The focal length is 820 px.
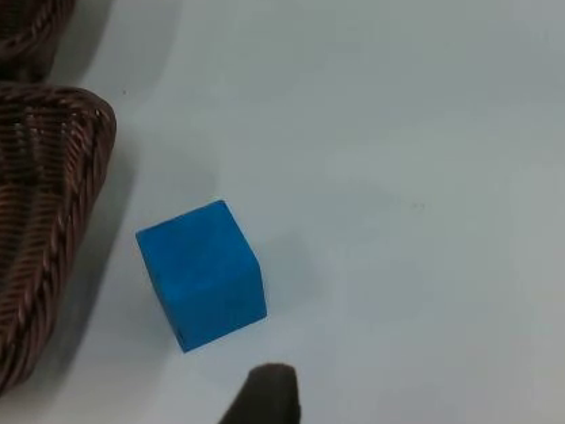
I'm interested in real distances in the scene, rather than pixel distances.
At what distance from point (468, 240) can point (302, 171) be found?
0.366 feet

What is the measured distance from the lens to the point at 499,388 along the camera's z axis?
415mm

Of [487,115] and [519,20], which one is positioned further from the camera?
[519,20]

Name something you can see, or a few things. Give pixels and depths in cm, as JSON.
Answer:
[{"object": "blue cube", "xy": [202, 274], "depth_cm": 41.0}]

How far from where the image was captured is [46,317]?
39.2 centimetres

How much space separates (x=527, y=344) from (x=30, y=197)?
294 mm

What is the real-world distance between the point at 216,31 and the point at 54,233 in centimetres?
24.4

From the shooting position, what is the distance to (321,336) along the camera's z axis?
0.441 meters

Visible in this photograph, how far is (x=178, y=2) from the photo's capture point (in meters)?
0.626

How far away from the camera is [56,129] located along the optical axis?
479 millimetres

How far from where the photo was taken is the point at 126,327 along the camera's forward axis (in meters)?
0.452

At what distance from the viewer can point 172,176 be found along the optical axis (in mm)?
518

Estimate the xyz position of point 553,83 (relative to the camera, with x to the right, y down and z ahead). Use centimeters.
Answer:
(18.4, -8.7, 55.0)

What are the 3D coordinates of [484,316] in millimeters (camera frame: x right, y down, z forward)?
(109, 57, 442)

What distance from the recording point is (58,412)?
0.424 m

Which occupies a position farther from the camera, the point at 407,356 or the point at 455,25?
the point at 455,25

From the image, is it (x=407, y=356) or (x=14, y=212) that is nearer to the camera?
(x=407, y=356)
